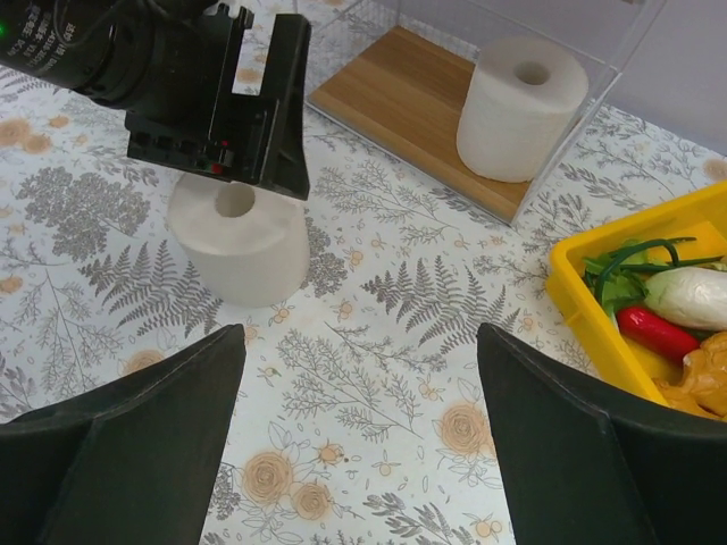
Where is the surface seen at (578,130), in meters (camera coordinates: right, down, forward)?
(0.221, -0.152, 0.456)

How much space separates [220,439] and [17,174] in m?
0.537

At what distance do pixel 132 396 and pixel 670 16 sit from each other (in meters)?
0.637

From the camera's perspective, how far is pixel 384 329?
1.400 feet

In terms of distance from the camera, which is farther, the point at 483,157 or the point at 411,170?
the point at 411,170

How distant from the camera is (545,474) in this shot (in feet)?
0.305

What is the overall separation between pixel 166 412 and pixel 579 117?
60.5 cm

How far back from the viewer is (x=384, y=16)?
2.119ft

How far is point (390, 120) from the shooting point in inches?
20.97

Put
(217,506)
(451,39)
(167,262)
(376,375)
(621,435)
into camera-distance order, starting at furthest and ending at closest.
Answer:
(451,39) > (167,262) > (376,375) > (217,506) > (621,435)

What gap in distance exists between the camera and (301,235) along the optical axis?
1.271 ft

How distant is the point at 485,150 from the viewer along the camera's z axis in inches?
18.48

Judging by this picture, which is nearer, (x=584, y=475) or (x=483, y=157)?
(x=584, y=475)

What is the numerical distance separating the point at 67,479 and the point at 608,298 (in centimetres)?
43.6

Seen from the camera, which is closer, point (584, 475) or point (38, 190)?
point (584, 475)

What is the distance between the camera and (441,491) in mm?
364

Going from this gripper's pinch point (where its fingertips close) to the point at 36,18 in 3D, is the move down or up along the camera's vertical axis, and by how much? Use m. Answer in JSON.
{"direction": "up", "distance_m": 0.120}

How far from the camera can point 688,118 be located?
54.7 cm

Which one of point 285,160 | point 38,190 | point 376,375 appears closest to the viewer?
point 285,160

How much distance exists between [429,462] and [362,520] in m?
0.071

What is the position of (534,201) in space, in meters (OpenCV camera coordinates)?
(0.192, -0.086, 0.502)

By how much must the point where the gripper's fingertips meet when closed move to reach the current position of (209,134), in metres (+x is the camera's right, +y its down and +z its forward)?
(-0.085, -0.099, 0.100)

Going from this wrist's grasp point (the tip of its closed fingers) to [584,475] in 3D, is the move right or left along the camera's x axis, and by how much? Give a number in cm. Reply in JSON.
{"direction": "right", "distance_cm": 4.0}

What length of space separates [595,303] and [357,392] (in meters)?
0.219

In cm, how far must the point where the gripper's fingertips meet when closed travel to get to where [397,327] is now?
28.2

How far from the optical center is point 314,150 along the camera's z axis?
20.66 inches

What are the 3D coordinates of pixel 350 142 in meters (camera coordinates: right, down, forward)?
(-0.016, -0.161, 0.532)
